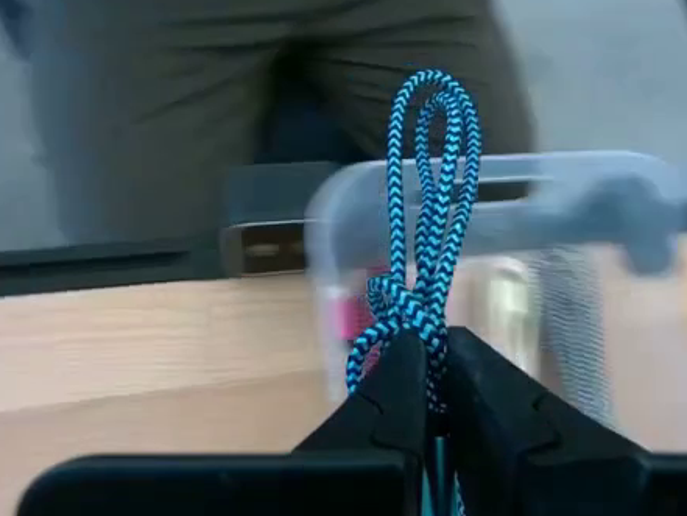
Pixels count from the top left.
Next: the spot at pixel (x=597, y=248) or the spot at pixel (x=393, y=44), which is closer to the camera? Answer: The spot at pixel (x=597, y=248)
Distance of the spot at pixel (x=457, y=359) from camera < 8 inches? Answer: Yep
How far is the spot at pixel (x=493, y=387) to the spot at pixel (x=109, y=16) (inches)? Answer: 20.9 inches
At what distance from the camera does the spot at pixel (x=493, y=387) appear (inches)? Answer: 2.9 inches
